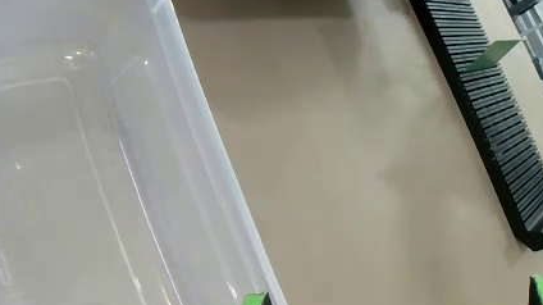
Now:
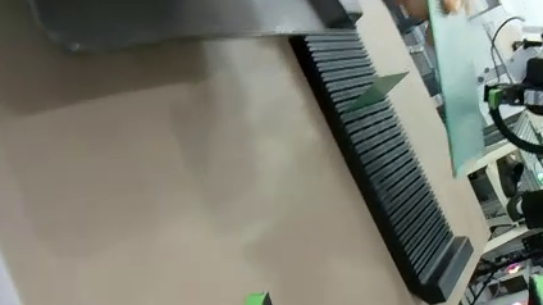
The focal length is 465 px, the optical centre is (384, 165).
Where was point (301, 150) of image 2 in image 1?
[426, 100]
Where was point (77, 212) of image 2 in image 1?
[244, 122]
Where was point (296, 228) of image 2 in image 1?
[421, 164]
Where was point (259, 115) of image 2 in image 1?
[390, 67]
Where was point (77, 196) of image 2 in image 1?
[244, 111]
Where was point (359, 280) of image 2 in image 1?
[472, 218]
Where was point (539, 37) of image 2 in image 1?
out of view
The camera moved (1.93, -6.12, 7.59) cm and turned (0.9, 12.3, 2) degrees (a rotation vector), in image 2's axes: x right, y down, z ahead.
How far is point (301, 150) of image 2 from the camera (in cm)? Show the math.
Same point in image 1: (426, 100)
Lens distortion: small
Corrected for the turn = (426, 100) rotated by (-0.9, -12.3, -2) degrees = (324, 108)
Parallax in y = 108 - 150 = -42 px
Pixels from centre = 108 - 165 = -57 px
Depth = (focal length · move down - pixels from centre · move ahead) / parallax = (465 · (-6.12) - (-57) · 7.59) / (-42) = (-2845.8 - (-432.63)) / (-42) = -2413.17 / (-42) = 57.5 cm
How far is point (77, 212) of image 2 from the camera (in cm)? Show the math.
Same point in image 1: (244, 122)
Lens distortion: too large to triangulate
Depth by eye ≈ 29.5 cm
